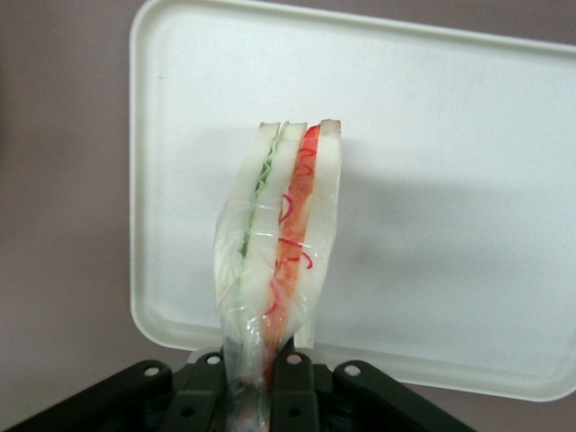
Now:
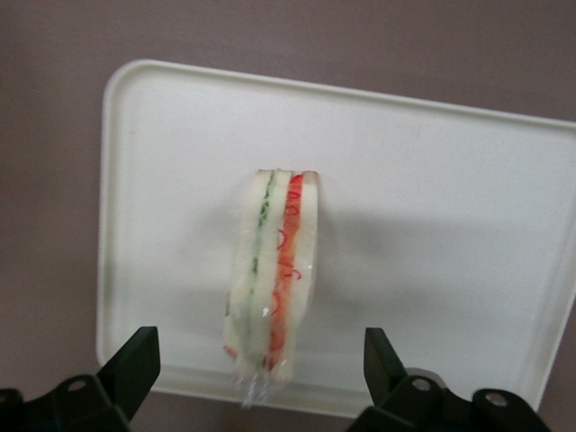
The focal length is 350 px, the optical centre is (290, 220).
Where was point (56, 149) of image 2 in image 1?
[79, 98]
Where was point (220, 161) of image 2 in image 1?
[257, 109]
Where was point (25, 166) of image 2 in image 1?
[48, 117]
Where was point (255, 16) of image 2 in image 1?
out of view
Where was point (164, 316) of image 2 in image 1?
[198, 276]
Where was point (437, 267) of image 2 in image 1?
[491, 227]
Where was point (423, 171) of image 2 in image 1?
[484, 120]
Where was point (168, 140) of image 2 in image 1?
[201, 86]
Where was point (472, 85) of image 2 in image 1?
[553, 14]
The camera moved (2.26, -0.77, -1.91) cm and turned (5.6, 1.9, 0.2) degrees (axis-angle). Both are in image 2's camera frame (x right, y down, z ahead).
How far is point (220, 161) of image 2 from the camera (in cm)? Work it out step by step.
Same point in image 1: (257, 109)
Lens distortion: small
With the camera's turn undone = (257, 109) rotated by (-5.6, -1.9, -0.2) degrees = (246, 145)
Disparity in x = 246 − 220 = 26 px
Pixels from centre = 246 − 290 = -44 px
Depth = (focal length × move right − pixels from centre × move ahead) ÷ disparity = (350 × 2.26 − (-44) × (-1.91)) ÷ 26 = (791 − 84.04) ÷ 26 = 706.96 ÷ 26 = 27.2 cm
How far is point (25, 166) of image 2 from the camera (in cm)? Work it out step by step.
Same point in image 1: (48, 117)
Lens distortion: small
With the camera's turn undone = (48, 117) rotated by (-5.6, -1.9, -0.2) degrees = (36, 152)
Disparity in y = 152 − 166 = -14 px
Pixels from centre = 152 − 220 = -68 px
Depth = (focal length × move down − pixels from centre × move ahead) ÷ disparity = (350 × (-0.77) − (-68) × (-1.91)) ÷ (-14) = (-269.5 − 129.88) ÷ (-14) = -399.38 ÷ (-14) = 28.5 cm
